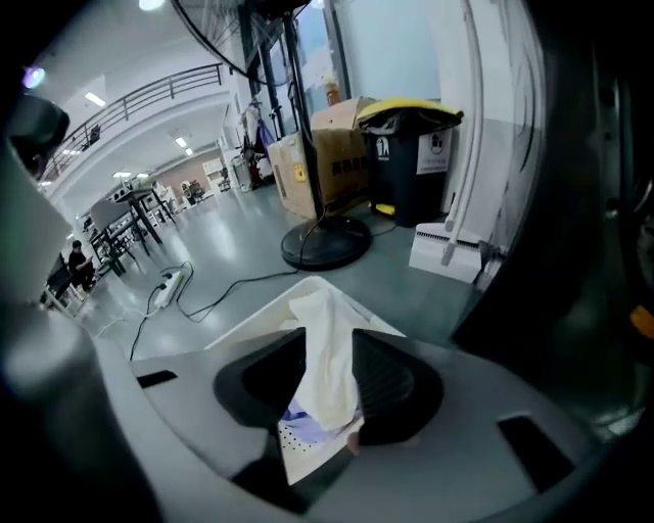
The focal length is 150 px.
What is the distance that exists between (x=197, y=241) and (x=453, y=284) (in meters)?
1.60

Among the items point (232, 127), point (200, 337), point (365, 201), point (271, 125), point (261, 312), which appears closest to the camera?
point (261, 312)

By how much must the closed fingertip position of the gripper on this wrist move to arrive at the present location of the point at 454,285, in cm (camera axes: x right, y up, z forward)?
(40.1, -4.8, 30.4)

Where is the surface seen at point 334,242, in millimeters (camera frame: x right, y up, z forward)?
(18, 45, 615)

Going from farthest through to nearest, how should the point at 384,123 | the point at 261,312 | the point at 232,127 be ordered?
1. the point at 232,127
2. the point at 384,123
3. the point at 261,312

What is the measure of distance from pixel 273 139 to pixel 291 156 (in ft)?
7.41

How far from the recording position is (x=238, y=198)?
7.080 feet

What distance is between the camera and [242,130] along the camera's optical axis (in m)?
2.60

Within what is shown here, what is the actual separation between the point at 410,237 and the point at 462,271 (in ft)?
0.94

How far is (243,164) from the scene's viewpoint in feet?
7.98

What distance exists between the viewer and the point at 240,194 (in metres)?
2.45

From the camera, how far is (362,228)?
27.33 inches

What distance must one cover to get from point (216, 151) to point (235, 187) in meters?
1.83

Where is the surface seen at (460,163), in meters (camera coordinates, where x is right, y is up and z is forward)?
(0.635, 0.440, 0.559)

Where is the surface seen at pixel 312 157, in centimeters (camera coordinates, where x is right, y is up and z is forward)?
(-6.5, 34.4, 50.1)

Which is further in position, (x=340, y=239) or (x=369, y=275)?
(x=340, y=239)

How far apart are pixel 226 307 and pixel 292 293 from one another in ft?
1.12

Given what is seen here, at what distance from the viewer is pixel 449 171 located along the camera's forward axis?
2.032 ft

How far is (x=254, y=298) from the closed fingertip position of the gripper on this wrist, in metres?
0.47

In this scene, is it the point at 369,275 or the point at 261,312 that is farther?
the point at 369,275

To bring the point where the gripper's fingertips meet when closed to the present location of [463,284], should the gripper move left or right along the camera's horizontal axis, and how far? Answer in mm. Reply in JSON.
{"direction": "right", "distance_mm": 435}

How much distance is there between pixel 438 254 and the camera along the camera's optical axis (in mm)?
444

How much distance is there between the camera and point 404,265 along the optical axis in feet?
1.72

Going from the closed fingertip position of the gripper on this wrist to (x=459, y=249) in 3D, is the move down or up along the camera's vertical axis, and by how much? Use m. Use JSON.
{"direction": "up", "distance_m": 0.067}

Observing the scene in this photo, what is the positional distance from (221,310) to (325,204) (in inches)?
28.23

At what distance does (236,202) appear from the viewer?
192.2 cm

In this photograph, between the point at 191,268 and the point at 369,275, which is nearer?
the point at 369,275
